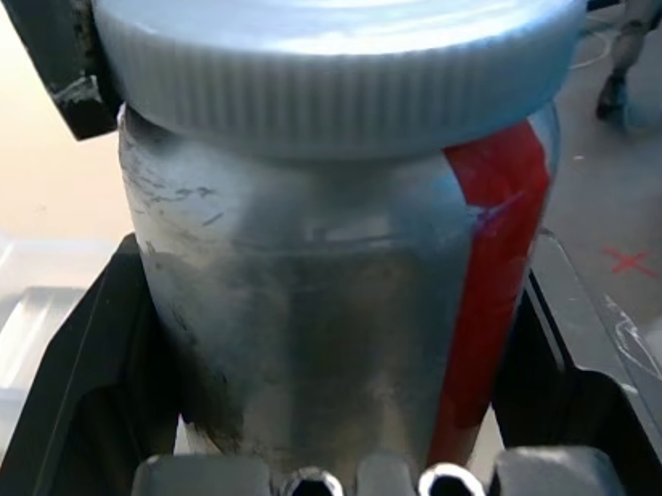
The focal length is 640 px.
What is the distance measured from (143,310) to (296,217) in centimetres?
3.7

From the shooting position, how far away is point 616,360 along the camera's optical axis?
86mm

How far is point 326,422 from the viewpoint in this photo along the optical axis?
0.093m

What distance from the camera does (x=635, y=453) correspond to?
80 mm

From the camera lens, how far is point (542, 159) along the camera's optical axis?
7.8cm

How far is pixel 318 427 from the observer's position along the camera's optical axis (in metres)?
0.093

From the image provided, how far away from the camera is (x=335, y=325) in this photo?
8.1 cm

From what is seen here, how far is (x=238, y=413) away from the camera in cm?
9.5

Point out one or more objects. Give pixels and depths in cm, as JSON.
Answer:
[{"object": "bottle", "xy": [312, 300], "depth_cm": 7.9}]

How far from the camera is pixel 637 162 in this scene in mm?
1464

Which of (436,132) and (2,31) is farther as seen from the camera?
(2,31)

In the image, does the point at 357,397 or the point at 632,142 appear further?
the point at 632,142

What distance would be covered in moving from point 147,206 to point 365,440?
0.154 feet

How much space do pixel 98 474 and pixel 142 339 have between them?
1.9 centimetres

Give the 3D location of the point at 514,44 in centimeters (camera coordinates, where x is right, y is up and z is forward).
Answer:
(1.9, 2.1, 6.5)

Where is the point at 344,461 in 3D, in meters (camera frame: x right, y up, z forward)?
(0.002, -0.032, 0.097)

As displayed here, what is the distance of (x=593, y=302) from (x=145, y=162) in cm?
6.6
